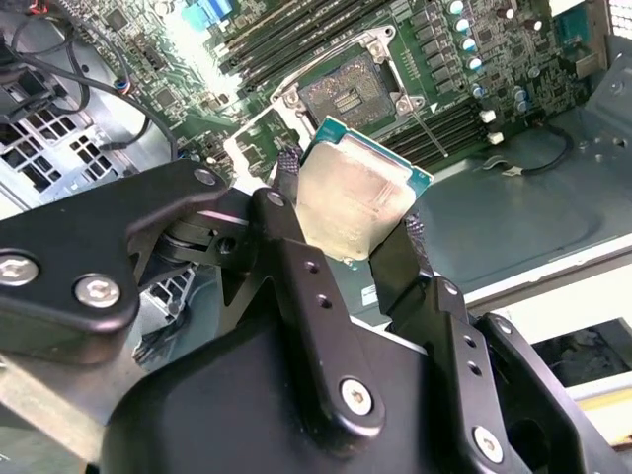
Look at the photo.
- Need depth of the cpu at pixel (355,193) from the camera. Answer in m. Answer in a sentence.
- I'd estimate 0.141 m.
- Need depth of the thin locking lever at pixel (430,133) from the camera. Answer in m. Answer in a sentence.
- I'd estimate 0.310 m.
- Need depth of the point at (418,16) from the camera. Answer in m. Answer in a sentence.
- I'd estimate 0.263 m.
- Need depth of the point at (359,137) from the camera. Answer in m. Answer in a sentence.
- I'd estimate 0.138 m.
